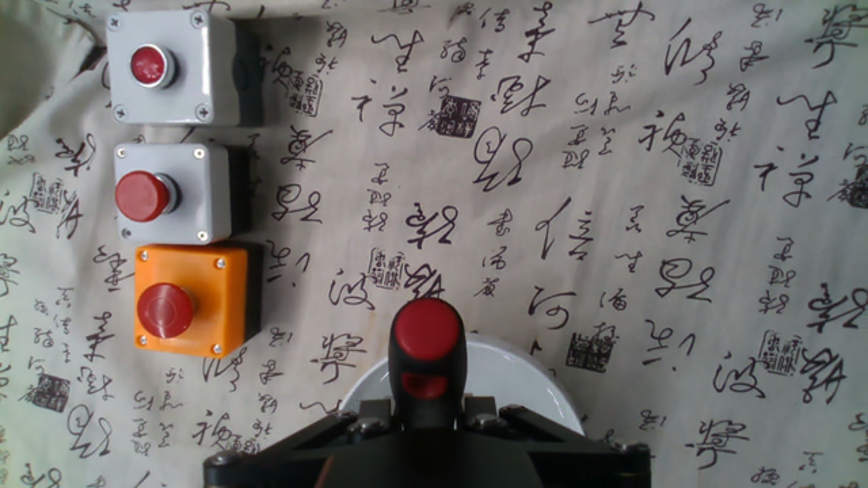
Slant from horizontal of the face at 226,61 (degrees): 88
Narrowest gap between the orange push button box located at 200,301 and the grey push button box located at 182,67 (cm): 9
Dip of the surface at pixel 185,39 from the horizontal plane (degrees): 2
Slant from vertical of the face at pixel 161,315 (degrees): 85
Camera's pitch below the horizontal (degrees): 79
